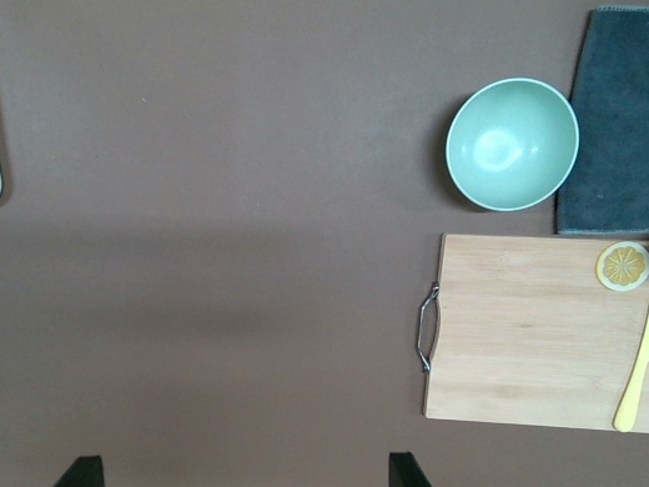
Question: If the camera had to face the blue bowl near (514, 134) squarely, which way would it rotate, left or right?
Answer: Right.

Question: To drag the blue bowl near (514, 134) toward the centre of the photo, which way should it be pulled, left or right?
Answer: Left.

